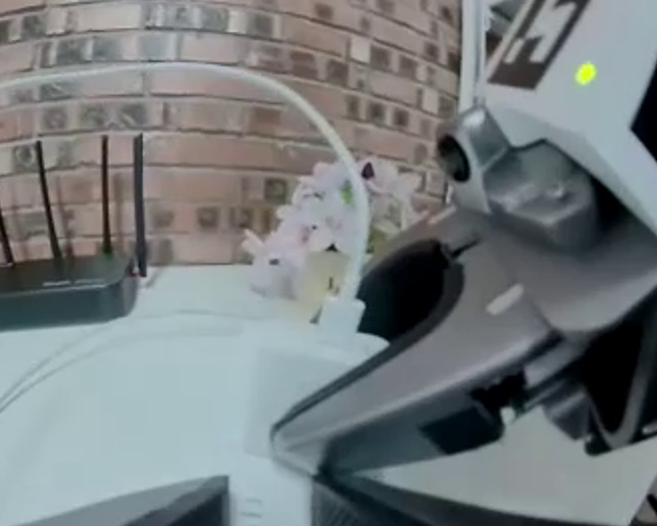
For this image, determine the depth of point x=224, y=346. The depth is 0.265 meters.
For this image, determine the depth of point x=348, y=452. The depth is 0.084 meters.
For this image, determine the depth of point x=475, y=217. The depth is 0.113 meters.
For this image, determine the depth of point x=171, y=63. The depth is 0.440 meters.
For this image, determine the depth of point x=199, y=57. The depth is 0.459 meters.
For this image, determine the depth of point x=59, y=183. The depth is 0.390 meters.
